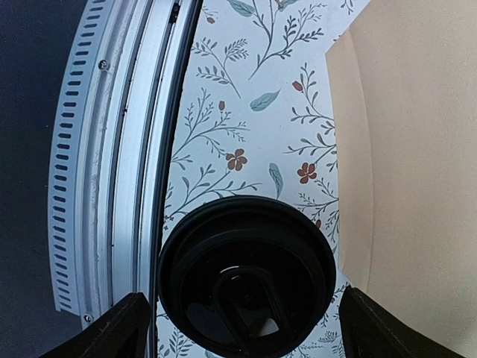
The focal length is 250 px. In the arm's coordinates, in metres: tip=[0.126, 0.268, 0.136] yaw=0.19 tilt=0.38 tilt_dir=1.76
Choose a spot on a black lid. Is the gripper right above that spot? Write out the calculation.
Black lid: pixel (247, 275)
Spot straight below the gripper: (243, 297)
Gap right in the picture ≈ 0.002 m
Gap up in the picture ≈ 0.012 m
Picture right, in the arm's axes = (cos(yaw), sin(yaw)) = (cos(0.19), sin(0.19)) = (0.982, 0.189)
Picture up, in the arm's axes = (-sin(yaw), cos(yaw)) = (-0.189, 0.982)
Move = gap right * picture right + gap up * picture up = 0.002 * (0.982, 0.189) + 0.012 * (-0.189, 0.982) = (0.000, 0.012) m
New position = tip + move = (0.126, 0.268) + (0.000, 0.012) = (0.126, 0.280) m
Length of the move = sqrt(0.000^2 + 0.012^2) = 0.012 m
Lined up (within 0.02 m)? 0.012 < 0.02, so yes
